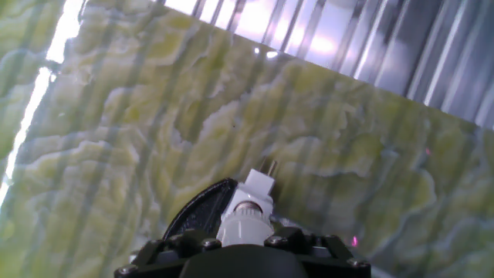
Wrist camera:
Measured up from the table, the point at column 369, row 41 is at zero centimetres.
